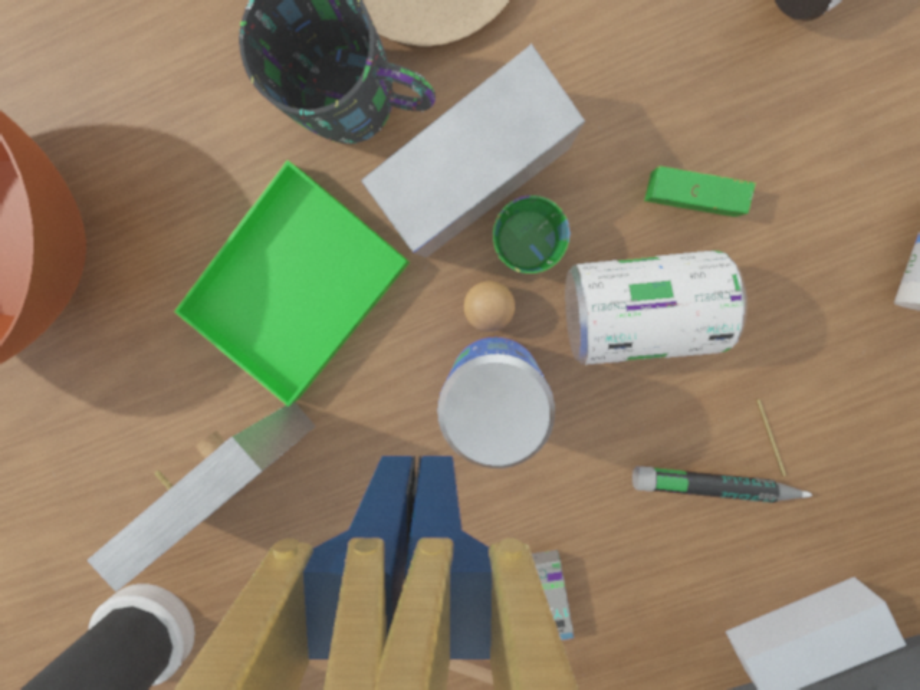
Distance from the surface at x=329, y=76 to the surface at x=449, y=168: 14.7 cm
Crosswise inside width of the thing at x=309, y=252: 11.6 cm
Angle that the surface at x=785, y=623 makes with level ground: 90°
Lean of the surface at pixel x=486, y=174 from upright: 90°
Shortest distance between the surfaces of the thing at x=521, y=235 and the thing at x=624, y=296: 1.1 cm
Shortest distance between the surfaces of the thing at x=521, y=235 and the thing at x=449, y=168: 1.0 cm
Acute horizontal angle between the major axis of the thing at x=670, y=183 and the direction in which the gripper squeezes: 10°
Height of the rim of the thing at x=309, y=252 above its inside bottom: 1.9 cm
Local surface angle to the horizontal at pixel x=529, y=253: 0°
